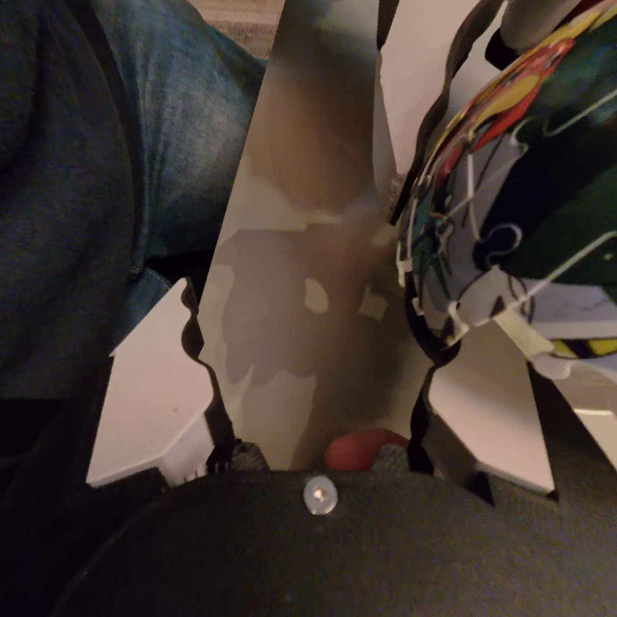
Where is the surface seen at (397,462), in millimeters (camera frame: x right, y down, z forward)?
(18, 31, 58)

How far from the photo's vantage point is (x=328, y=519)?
0.048 meters

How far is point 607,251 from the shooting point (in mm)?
41

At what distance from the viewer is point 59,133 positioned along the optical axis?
0.146m

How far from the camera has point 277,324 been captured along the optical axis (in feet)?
0.521

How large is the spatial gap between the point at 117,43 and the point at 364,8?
19.3 centimetres

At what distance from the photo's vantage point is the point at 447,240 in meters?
0.065

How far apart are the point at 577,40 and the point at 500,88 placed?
0.014 metres

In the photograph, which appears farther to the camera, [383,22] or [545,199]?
[383,22]

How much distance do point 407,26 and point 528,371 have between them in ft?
0.360

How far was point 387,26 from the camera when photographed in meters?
0.086

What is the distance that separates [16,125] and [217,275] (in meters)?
0.102

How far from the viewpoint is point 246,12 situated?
1220mm

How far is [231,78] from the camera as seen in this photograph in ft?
0.814

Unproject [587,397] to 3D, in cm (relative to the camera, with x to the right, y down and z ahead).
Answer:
(7.2, 2.3, 7.1)

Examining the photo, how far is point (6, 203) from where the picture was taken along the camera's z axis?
128mm

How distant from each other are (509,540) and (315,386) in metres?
0.109

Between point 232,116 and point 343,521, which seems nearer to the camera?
point 343,521

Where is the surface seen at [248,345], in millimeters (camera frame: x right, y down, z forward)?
(-33, 20, 157)

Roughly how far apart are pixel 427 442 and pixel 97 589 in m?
0.067

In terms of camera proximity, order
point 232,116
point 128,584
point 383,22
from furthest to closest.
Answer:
point 232,116 → point 383,22 → point 128,584

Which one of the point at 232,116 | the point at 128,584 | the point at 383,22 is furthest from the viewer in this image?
the point at 232,116
